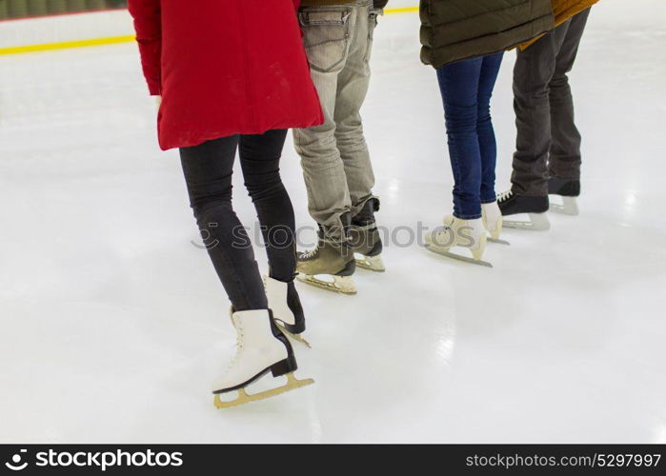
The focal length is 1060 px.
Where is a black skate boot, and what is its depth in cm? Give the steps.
Pixel: (330, 261)
Opposite edges: (322, 287), (346, 213)
Apparent size = sqrt((346 - 322)^2 + (287 - 213)^2) = 78 px
Physical size: about 25.2 cm
Depth = focal length * physical size / apparent size = 1060 * 25.2 / 78 = 342.5 cm
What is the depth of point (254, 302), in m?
2.818
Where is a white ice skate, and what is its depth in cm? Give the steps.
Pixel: (257, 359)
Opposite edges: (241, 404), (272, 315)
Apparent size = sqrt((272 - 241)^2 + (404 - 315)^2) = 94 px
Physical size: about 25.2 cm
Depth = focal length * physical size / apparent size = 1060 * 25.2 / 94 = 284.2 cm
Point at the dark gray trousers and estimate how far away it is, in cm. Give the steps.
Pixel: (547, 109)
Opposite edges: (537, 195), (556, 28)
Apparent size = sqrt((556 - 537)^2 + (195 - 28)^2) = 168 px
Physical size: about 61.9 cm
Depth = focal length * physical size / apparent size = 1060 * 61.9 / 168 = 390.6 cm
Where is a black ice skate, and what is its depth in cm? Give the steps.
Pixel: (367, 238)
Opposite edges: (365, 203), (371, 270)
Apparent size = sqrt((371 - 365)^2 + (270 - 203)^2) = 67 px
Physical size: about 22.8 cm
Depth = focal length * physical size / apparent size = 1060 * 22.8 / 67 = 360.7 cm
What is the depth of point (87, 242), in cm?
398.5
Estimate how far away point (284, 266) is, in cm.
303.6
